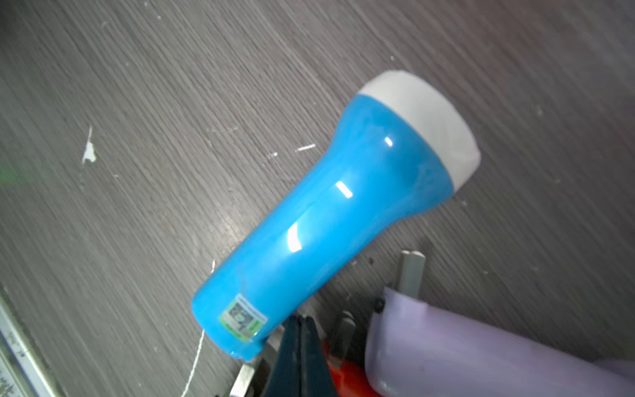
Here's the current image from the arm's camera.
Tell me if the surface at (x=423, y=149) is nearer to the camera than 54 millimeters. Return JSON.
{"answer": false}

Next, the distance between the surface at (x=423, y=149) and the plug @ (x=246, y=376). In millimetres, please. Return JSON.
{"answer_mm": 124}

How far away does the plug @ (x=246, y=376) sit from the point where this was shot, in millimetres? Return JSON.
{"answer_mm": 111}

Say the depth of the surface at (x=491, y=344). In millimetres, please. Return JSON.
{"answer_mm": 82}

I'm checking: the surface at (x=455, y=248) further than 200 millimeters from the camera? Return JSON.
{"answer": false}

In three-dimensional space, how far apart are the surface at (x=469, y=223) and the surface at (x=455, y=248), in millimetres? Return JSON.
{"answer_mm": 12}

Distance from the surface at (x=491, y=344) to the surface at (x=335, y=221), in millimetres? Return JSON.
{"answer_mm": 72}

